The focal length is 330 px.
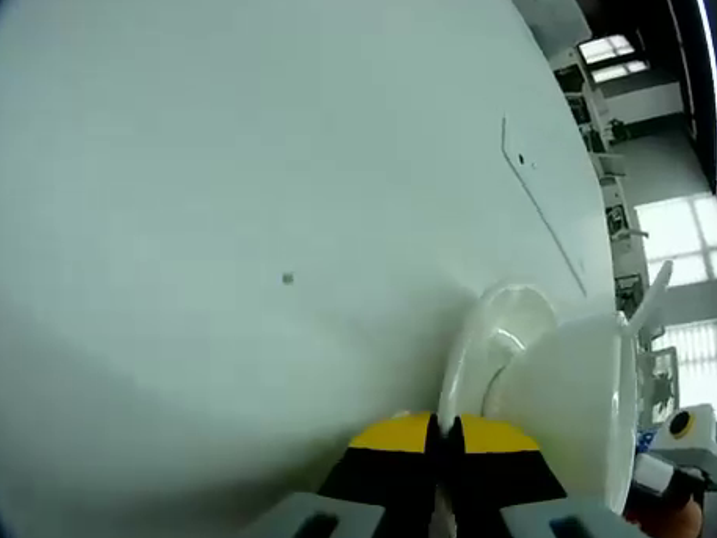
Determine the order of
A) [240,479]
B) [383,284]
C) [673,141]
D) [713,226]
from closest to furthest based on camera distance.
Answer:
[240,479]
[383,284]
[713,226]
[673,141]

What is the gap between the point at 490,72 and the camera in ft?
0.835

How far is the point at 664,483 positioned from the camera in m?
0.098

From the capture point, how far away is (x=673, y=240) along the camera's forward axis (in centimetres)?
320.8

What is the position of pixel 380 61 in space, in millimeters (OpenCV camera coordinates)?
(6, -105, 145)

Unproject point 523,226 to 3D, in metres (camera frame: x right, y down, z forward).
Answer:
(0.128, -0.034, 0.234)

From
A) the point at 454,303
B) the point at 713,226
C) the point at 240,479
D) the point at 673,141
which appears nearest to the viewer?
the point at 240,479

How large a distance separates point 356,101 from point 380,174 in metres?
0.035

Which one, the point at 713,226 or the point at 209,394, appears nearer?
the point at 209,394

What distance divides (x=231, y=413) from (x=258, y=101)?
0.095m

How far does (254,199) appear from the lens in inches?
3.74

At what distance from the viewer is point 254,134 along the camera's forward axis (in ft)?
0.318

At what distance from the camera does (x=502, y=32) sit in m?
0.338

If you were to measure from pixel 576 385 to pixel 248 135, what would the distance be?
13.4 cm

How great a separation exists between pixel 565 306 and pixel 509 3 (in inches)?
23.69

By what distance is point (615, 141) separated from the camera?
3.232 meters

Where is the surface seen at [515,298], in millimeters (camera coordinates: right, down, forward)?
(72, 14, 141)

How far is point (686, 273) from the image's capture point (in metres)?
2.905

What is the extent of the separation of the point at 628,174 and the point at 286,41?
20.346ft

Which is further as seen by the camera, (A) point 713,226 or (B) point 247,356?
(A) point 713,226

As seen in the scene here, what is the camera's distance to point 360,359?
0.366ft

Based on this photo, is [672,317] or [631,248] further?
[631,248]

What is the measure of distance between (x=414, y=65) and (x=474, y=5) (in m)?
0.238
